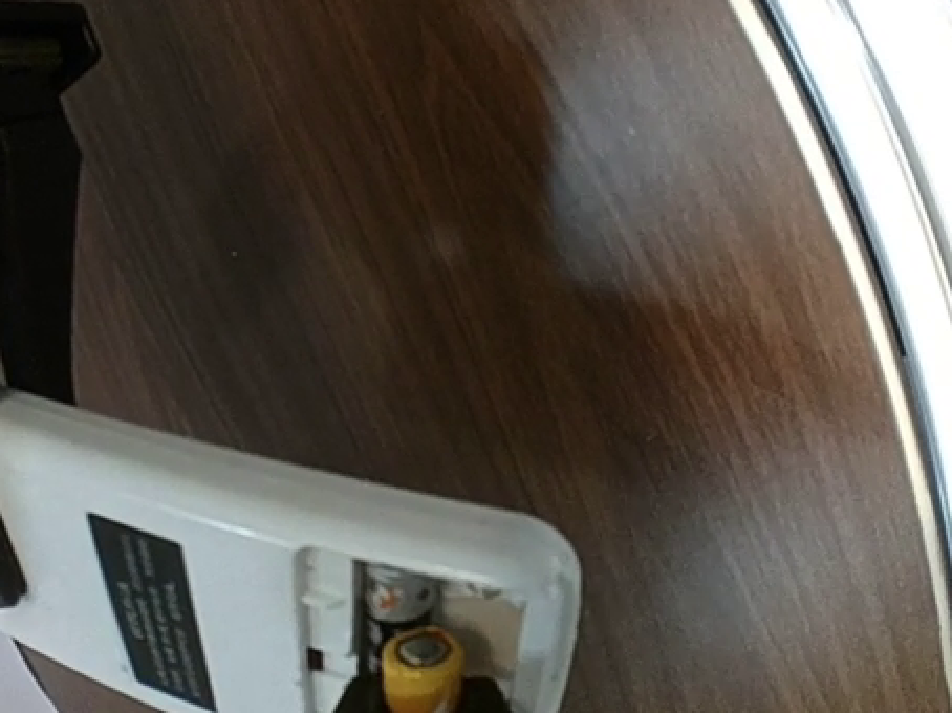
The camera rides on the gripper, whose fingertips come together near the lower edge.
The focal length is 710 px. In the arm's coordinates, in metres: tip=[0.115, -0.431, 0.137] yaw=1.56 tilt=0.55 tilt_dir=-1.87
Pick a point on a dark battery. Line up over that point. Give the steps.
Dark battery: pixel (395, 596)
Spot straight below the gripper: (646, 418)
Error right in the picture ≈ -0.002 m
Error up in the picture ≈ 0.023 m (measured in the arm's xy plane; from this camera angle, the point appears below the landing spot)
Picture right, in the arm's axes = (cos(yaw), sin(yaw)) = (cos(1.56), sin(1.56)) = (0.011, 1.000)
Picture up, in the arm's axes = (-sin(yaw), cos(yaw)) = (-1.000, 0.011)
Move = error right × picture right + error up × picture up = -0.002 × (0.011, 1.000) + 0.023 × (-1.000, 0.011) = (-0.023, -0.002) m
Goal = tip + move = (0.115, -0.431) + (-0.023, -0.002) = (0.092, -0.433) m
Length of the move = √((-0.023)² + (-0.002)²) = 0.023 m
Lined up before the move (within 0.02 m)? 0.023 ≥ 0.02, so no
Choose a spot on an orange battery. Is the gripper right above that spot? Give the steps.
Orange battery: pixel (424, 659)
Spot straight below the gripper: (646, 418)
Error right in the picture ≈ 0.005 m (measured in the arm's xy plane; from this camera angle, the point appears left of the landing spot)
Error up in the picture ≈ 0.018 m (measured in the arm's xy plane; from this camera angle, the point appears below the landing spot)
Picture right, in the arm's axes = (cos(yaw), sin(yaw)) = (cos(1.56), sin(1.56)) = (0.011, 1.000)
Picture up, in the arm's axes = (-sin(yaw), cos(yaw)) = (-1.000, 0.011)
Move = error right × picture right + error up × picture up = 0.005 × (0.011, 1.000) + 0.018 × (-1.000, 0.011) = (-0.018, 0.005) m
Goal = tip + move = (0.115, -0.431) + (-0.018, 0.005) = (0.097, -0.426) m
Length of the move = √((-0.018)² + 0.005²) = 0.019 m
Lined up (within 0.02 m)? 0.019 < 0.02, so yes
